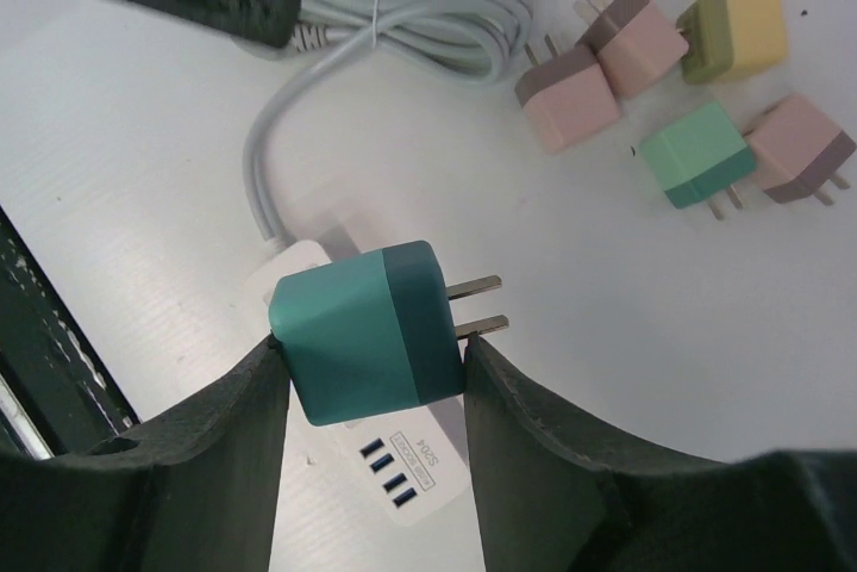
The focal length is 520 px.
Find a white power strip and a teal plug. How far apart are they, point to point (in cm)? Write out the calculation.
White power strip: pixel (399, 449), depth ≈ 26.8 cm
Teal plug: pixel (367, 334), depth ≈ 13.1 cm
Offset across the image ≈ 7.4 cm
Depth offset = 26.8 - 13.1 = 13.7 cm
Total distance = √(offset across the image² + depth offset²) = √(7.4² + 13.7²) = 15.6 cm
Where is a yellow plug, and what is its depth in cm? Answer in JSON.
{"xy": [731, 29], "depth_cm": 27.4}
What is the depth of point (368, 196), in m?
0.30
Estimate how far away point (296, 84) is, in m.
0.29
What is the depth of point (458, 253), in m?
0.30
